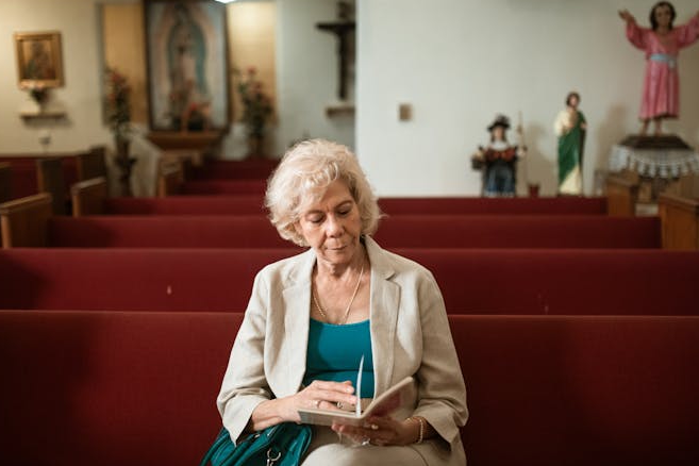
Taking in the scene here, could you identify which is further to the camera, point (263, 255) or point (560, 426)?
point (263, 255)

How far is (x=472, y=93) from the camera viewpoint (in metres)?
6.23

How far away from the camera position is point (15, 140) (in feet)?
31.9

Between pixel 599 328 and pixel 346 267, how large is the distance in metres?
0.71

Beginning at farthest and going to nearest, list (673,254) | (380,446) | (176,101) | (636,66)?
(176,101)
(636,66)
(673,254)
(380,446)

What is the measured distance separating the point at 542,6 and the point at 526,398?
5.02 metres

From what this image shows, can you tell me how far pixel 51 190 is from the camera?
4.15 m

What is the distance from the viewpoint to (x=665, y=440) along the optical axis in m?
1.84

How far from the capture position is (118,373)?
1936 millimetres

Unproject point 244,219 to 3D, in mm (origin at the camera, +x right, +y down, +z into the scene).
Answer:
(-504, -63, 3286)

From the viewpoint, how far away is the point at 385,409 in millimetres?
1477

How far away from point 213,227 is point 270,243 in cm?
29

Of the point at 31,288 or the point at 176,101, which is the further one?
the point at 176,101

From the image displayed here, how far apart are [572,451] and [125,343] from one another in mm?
1274

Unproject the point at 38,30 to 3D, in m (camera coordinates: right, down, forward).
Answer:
(-4.31, -2.81, 9.48)

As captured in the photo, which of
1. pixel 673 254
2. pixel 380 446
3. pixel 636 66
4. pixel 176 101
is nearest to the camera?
pixel 380 446

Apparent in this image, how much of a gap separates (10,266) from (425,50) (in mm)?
4445

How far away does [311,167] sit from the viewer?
1802 mm

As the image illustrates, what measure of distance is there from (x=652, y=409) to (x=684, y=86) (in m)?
5.05

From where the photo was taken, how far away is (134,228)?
3.30 meters

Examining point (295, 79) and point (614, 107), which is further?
point (295, 79)

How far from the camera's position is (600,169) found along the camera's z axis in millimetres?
6243

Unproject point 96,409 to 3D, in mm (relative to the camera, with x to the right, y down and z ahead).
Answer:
(-714, 496, 1921)
